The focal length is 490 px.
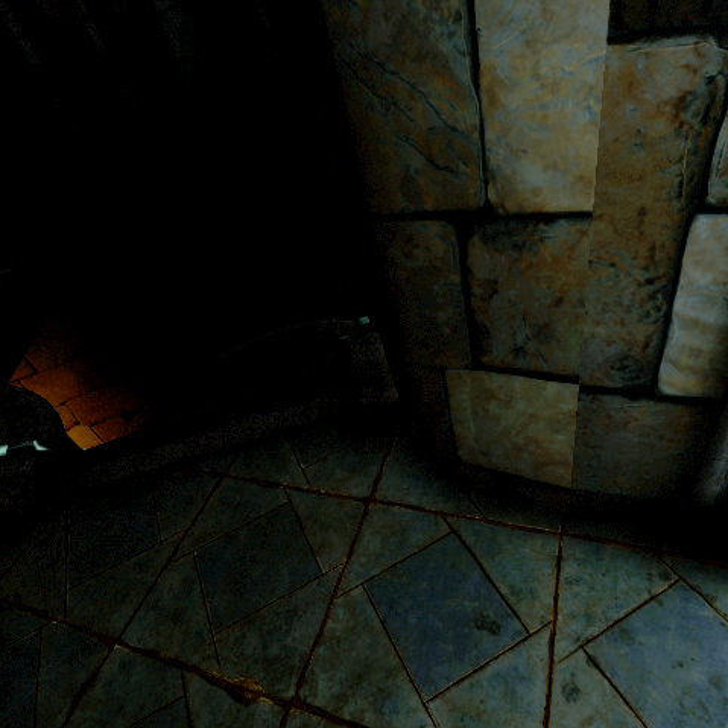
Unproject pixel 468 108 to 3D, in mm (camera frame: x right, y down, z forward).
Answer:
(270, -647, 1241)

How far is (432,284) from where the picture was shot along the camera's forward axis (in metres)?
1.68

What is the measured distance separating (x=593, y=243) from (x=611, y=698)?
61.8 inches

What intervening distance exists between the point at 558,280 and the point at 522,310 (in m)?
0.17

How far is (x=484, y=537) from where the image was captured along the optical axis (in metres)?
2.21

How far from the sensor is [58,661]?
228 centimetres

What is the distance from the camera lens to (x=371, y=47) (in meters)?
1.26

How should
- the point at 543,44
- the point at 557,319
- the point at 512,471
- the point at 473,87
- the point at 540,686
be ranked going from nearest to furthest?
the point at 543,44, the point at 473,87, the point at 557,319, the point at 540,686, the point at 512,471

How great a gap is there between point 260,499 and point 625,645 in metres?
1.84

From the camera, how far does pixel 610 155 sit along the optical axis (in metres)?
1.16

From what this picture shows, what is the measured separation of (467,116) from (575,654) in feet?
6.20

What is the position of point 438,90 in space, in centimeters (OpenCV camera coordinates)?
(19, -69, 125)

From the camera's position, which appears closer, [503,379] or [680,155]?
[680,155]

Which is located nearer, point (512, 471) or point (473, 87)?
point (473, 87)

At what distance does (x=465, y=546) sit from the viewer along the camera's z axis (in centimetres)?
220

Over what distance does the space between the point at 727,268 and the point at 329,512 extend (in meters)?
2.00

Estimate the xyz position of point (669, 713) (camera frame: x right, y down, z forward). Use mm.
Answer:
(1046, 1195, 1577)

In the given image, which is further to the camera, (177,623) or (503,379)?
(177,623)

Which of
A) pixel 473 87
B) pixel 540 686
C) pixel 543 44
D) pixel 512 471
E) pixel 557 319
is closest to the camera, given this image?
pixel 543 44

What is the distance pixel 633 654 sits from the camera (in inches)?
68.0

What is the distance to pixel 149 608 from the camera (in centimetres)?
237

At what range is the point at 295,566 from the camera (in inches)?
92.2

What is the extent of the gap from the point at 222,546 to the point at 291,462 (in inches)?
22.6
